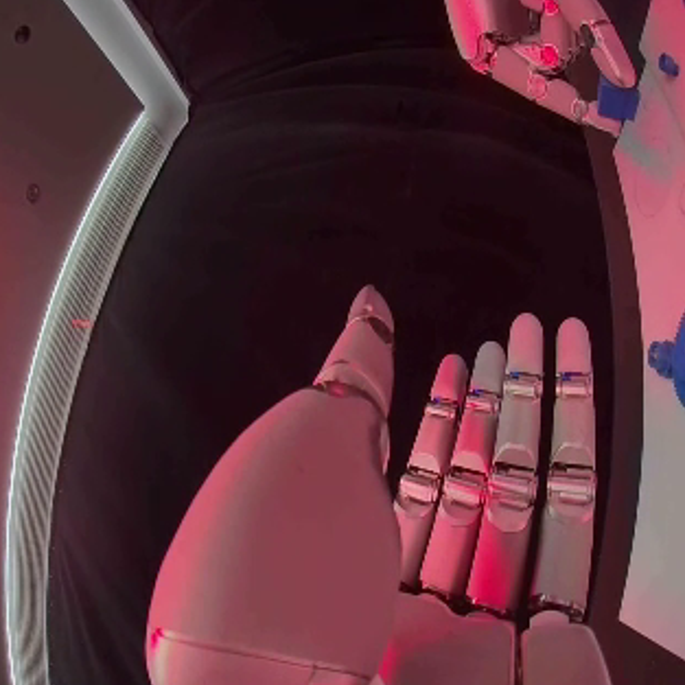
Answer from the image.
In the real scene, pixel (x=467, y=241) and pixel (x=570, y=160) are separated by 43.8 cm, point to point.
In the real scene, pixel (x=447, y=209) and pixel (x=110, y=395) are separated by 106.0 cm, point to point.
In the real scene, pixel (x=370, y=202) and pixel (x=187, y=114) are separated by 118.9 cm, point to point.
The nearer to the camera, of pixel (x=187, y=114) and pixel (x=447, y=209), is pixel (x=447, y=209).
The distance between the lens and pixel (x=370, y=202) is 72.4 cm.
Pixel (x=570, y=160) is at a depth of 65.8 cm.
